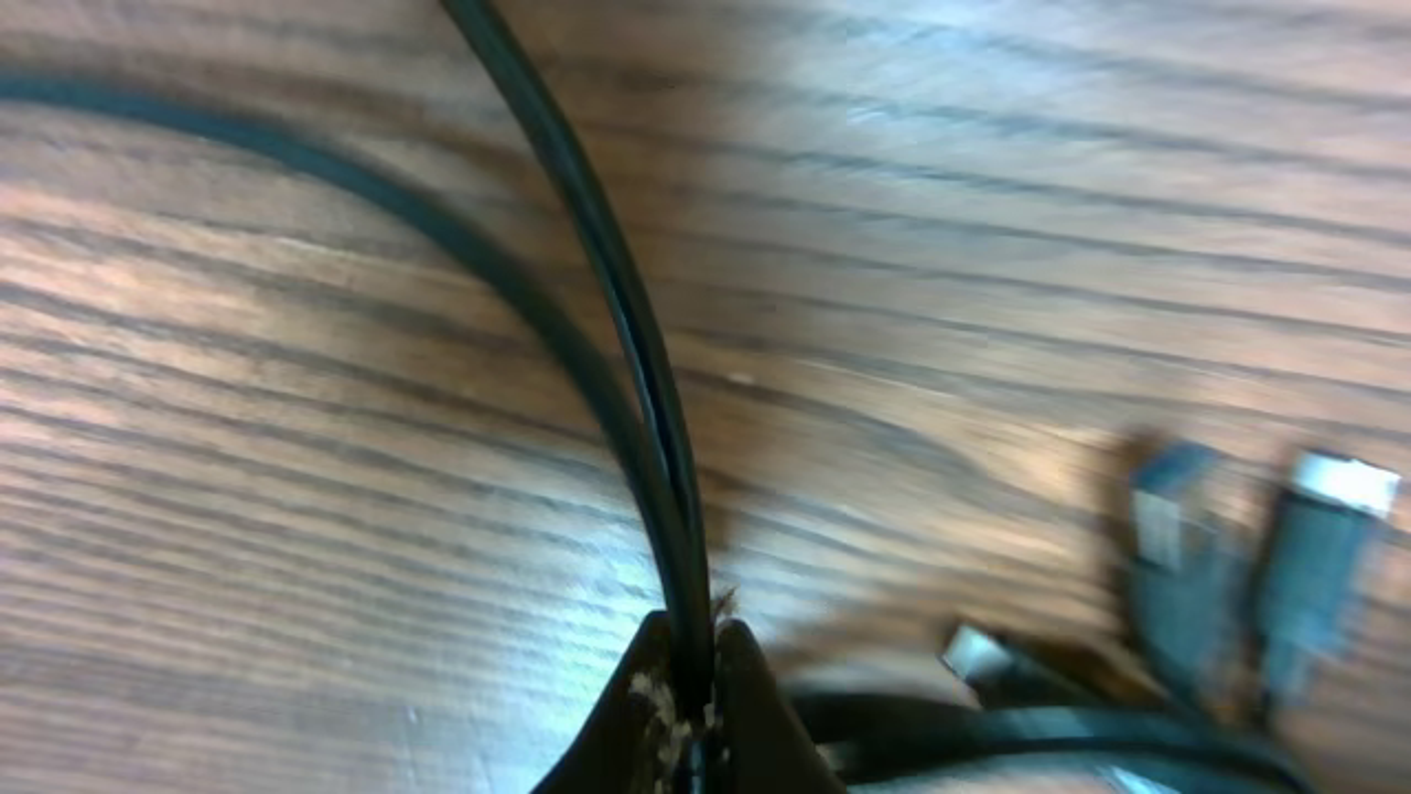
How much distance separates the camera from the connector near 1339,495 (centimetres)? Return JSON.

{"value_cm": 11}

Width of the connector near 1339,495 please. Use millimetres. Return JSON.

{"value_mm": 15}

